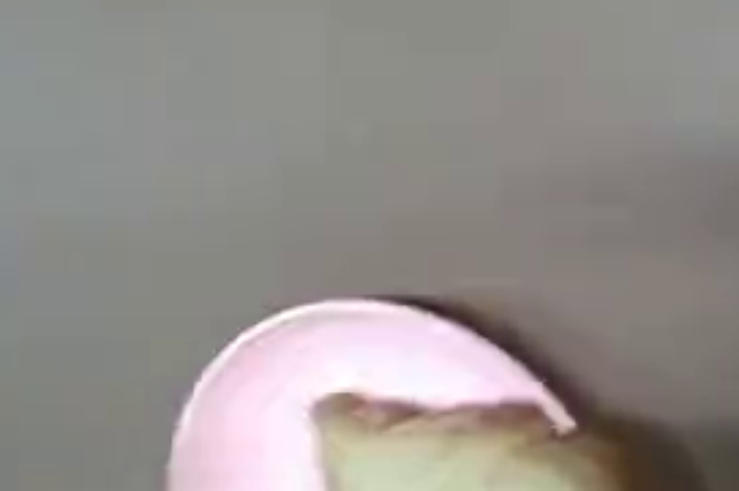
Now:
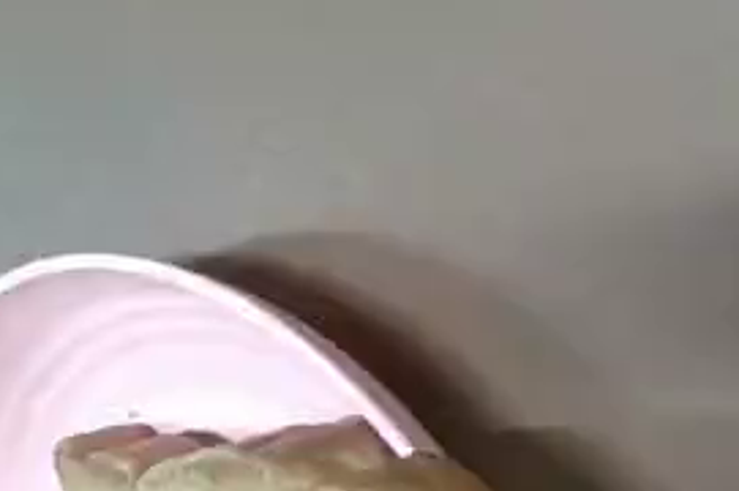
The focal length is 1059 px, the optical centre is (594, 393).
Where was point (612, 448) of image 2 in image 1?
[657, 426]
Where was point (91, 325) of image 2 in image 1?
[343, 334]
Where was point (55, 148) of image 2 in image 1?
[307, 217]
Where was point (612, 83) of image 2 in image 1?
[678, 245]
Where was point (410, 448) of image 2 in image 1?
[565, 425]
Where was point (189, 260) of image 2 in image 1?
[398, 296]
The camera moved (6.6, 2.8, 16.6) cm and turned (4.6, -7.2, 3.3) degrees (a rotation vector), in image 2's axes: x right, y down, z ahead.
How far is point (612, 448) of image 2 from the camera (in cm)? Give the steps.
Same point in image 1: (657, 426)
Lens distortion: small
Without the rotation = (657, 426) rotated by (-4.6, 7.2, -3.3) degrees = (797, 505)
Shift in x = 797 − 612 = 185 px
Pixels from centre = 797 − 594 = 203 px
Depth = (focal length × move right − pixels from centre × move ahead) / shift = (1059 × 6.6 − 203 × 16.6) / 185 = (6989.4 − 3369.8) / 185 = 3619.6 / 185 = 19.6 cm
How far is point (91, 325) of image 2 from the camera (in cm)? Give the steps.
Same point in image 1: (343, 334)
Lens distortion: small
Without the rotation = (343, 334) rotated by (-4.6, 7.2, -3.3) degrees = (480, 430)
Shift in x = 480 − 91 = 389 px
Pixels from centre = 480 − 594 = -114 px
Depth = (focal length × move right − pixels from centre × move ahead) / shift = (1059 × 6.6 − (-114) × 16.6) / 389 = (6989.4 − (-1892.4)) / 389 = 8881.8 / 389 = 22.8 cm
